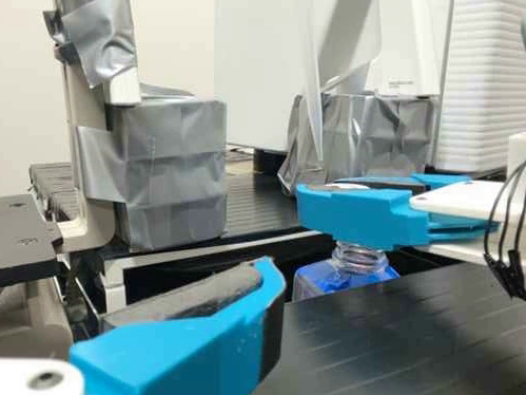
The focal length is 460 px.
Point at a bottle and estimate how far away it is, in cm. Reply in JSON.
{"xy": [353, 266], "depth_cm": 34.4}
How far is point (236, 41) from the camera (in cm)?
66.7
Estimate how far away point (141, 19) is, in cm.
109.4
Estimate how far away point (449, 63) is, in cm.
44.9
